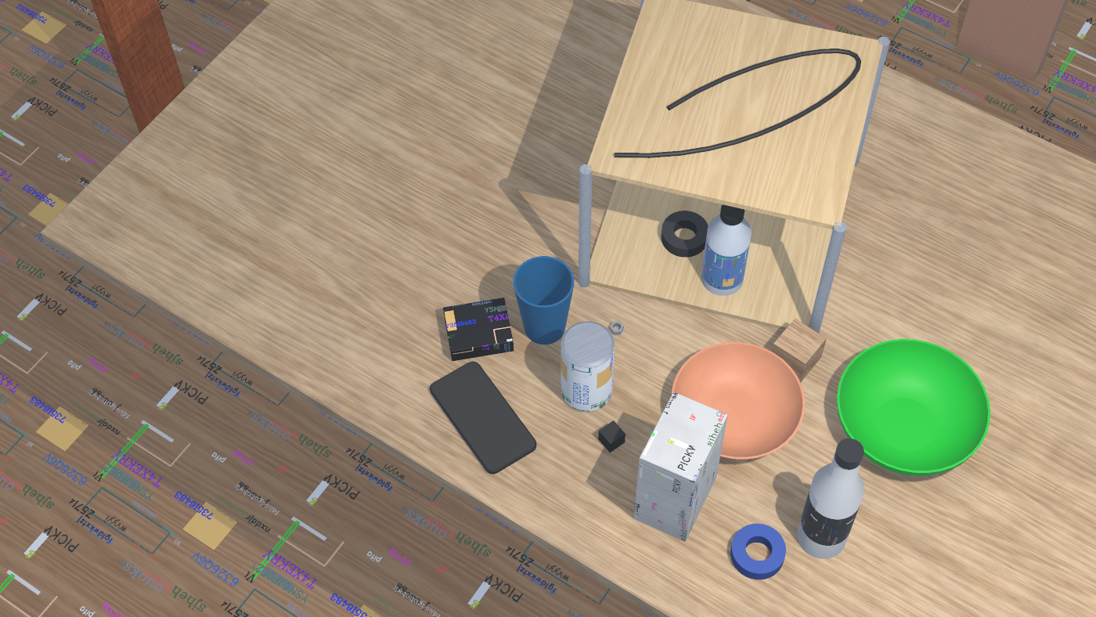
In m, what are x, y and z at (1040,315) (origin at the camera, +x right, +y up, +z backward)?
(0.651, -0.010, -2.097)

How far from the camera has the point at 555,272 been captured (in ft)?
6.689

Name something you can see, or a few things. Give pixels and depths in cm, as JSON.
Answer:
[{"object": "cup", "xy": [543, 290], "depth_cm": 207.2}, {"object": "box", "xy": [679, 466], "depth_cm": 179.9}]

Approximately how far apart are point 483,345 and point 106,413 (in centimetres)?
114.4

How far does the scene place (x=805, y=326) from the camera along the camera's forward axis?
203.6 centimetres

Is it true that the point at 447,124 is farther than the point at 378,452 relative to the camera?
No

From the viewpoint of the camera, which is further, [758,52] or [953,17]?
[953,17]

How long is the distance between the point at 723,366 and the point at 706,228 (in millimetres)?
209

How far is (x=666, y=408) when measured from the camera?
1.838m

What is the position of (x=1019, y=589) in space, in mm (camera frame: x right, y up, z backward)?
(564, -336, -1896)

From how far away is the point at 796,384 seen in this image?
6.572ft

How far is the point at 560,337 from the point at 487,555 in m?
0.795

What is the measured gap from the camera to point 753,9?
7.836ft

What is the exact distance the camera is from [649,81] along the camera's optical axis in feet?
6.524

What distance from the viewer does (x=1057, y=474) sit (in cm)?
197.5

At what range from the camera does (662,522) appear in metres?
1.918

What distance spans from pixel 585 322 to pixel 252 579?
1.067 metres
